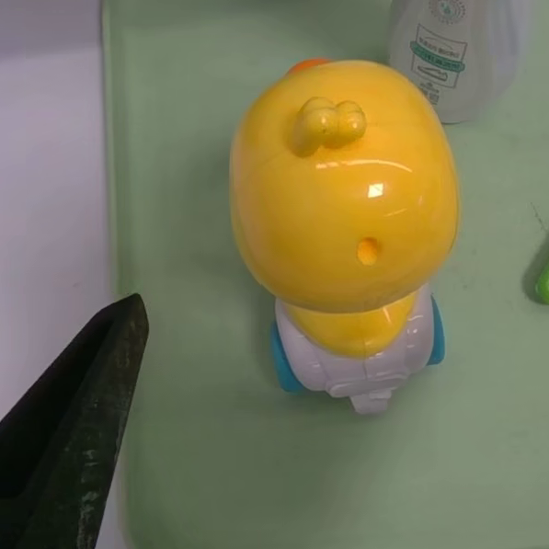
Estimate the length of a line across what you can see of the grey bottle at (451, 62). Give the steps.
Actual size ≈ 4.6 cm
Edges: (387, 62), (517, 62)
Apparent size = 517 - 387 = 130 px
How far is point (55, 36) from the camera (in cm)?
25.1
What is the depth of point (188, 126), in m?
0.237
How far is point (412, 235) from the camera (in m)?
0.109
